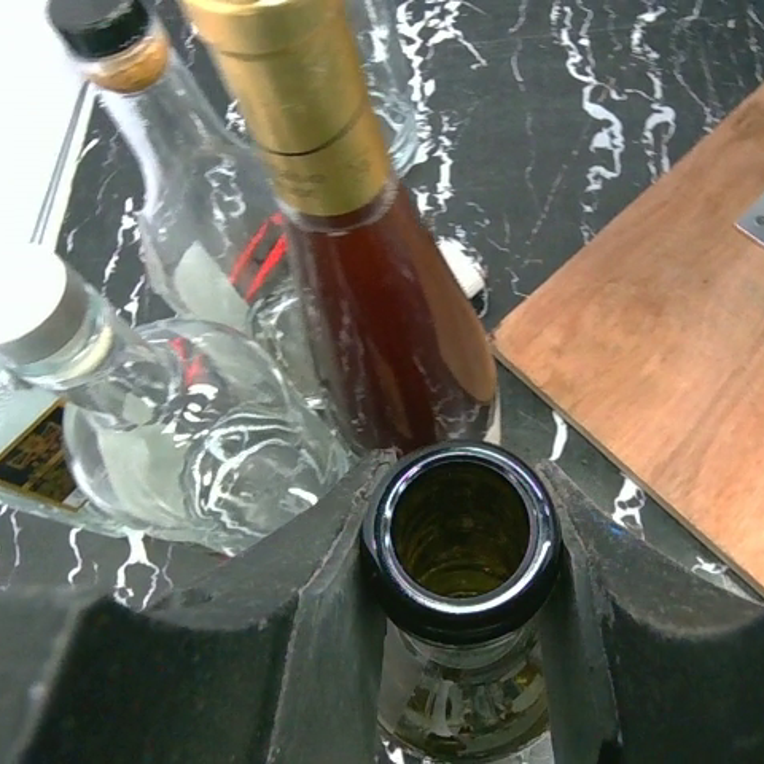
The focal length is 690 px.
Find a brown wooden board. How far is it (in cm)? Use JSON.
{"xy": [755, 397], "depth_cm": 39.9}
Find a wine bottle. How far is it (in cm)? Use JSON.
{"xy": [459, 521], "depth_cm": 12.3}
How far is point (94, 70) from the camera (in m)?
0.215
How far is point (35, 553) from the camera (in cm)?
40.3
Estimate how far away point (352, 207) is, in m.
0.164
